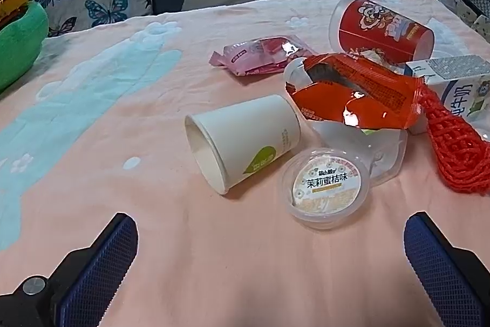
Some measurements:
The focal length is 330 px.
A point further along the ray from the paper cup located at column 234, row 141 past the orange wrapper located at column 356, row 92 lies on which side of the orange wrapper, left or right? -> right
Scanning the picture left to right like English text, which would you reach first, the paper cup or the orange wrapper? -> the paper cup
